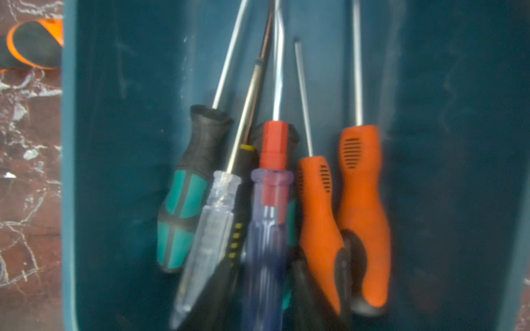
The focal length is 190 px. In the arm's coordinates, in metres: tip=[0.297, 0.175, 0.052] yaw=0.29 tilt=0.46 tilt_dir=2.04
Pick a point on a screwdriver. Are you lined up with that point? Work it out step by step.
Screwdriver: pixel (361, 219)
Going straight down, the gripper lands at: (262, 269)
Error right in the picture ~ 0.053 m
Error up in the picture ~ 0.022 m
Picture right, in the arm's axes = (cos(yaw), sin(yaw)) = (cos(0.29), sin(0.29)) = (0.958, 0.286)
Picture up, in the arm's axes = (-sin(yaw), cos(yaw)) = (-0.286, 0.958)
Move = error right * picture right + error up * picture up = 0.053 * (0.958, 0.286) + 0.022 * (-0.286, 0.958) = (0.044, 0.036) m
Goal = tip + move = (0.297, 0.175) + (0.044, 0.036) = (0.341, 0.211) m
Distance to move = sqrt(0.044**2 + 0.036**2) = 0.057 m
Lined up (within 0.02 m)? 0.057 >= 0.02, so no
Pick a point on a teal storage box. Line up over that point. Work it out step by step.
Teal storage box: pixel (446, 53)
Going straight down, the gripper lands at: (262, 269)
Error right in the picture ~ 0.086 m
Error up in the picture ~ 0.099 m
Picture right, in the arm's axes = (cos(yaw), sin(yaw)) = (cos(0.29), sin(0.29)) = (0.958, 0.286)
Picture up, in the arm's axes = (-sin(yaw), cos(yaw)) = (-0.286, 0.958)
Move = error right * picture right + error up * picture up = 0.086 * (0.958, 0.286) + 0.099 * (-0.286, 0.958) = (0.054, 0.119) m
Goal = tip + move = (0.297, 0.175) + (0.054, 0.119) = (0.351, 0.294) m
Distance to move = sqrt(0.054**2 + 0.119**2) = 0.131 m
Already lined up (within 0.02 m)? 0.131 >= 0.02, so no
